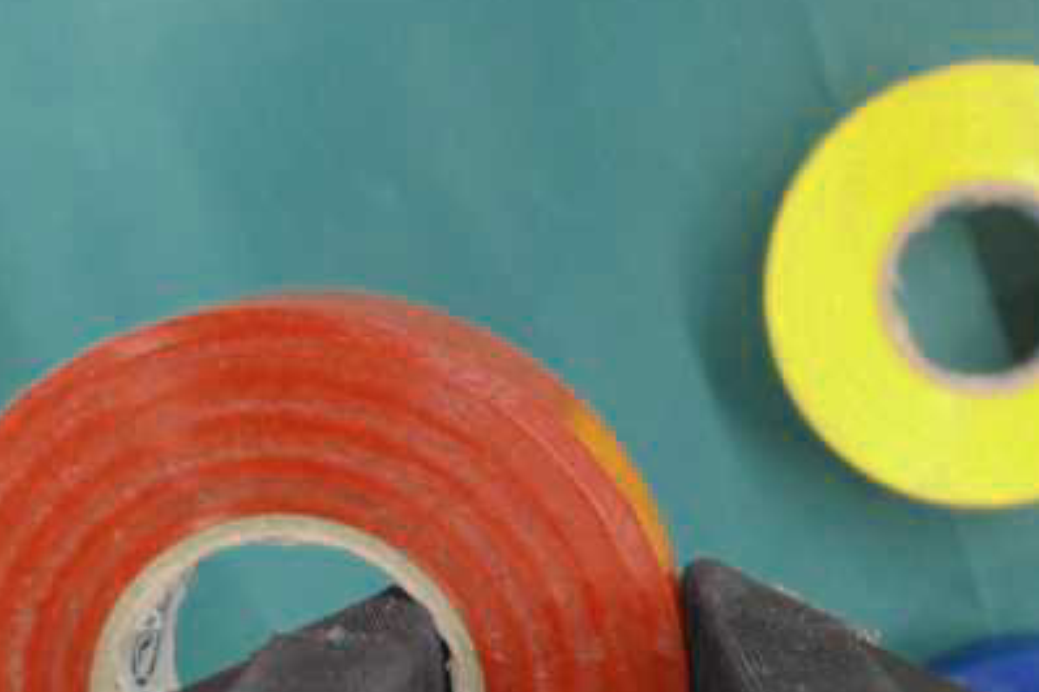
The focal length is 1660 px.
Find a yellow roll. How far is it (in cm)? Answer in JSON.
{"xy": [977, 134], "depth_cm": 28.3}
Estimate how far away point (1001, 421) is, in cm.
28.9
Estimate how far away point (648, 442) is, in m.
0.316
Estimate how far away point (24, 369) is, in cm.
32.9
